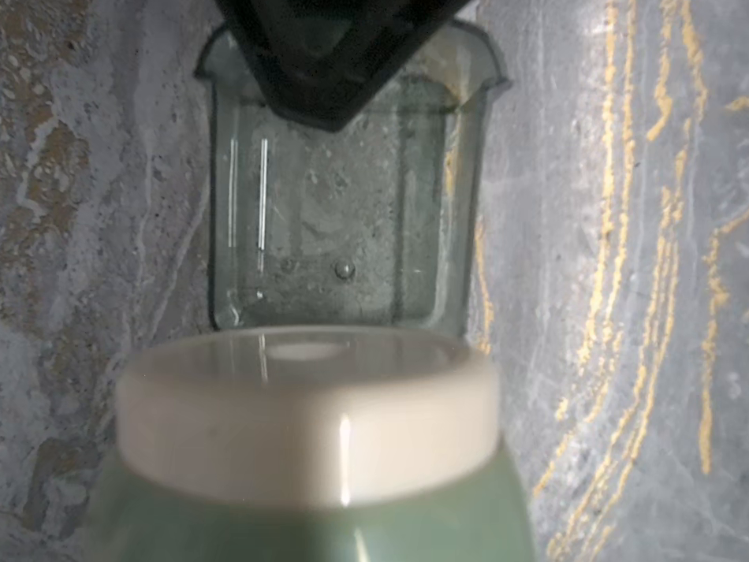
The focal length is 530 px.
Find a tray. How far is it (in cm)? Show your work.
Pixel: (336, 213)
Edge pixels: (211, 187), (479, 177)
Apparent size = √((479 - 211)² + (187 - 177)²) = 268 px
Physical size ≈ 6.2 cm
Distance from the camera = focal length · physical size / apparent size = 530 · 6.2 / 268 = 12.3 cm
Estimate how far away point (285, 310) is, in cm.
12.7
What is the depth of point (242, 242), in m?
0.126
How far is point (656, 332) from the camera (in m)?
0.119
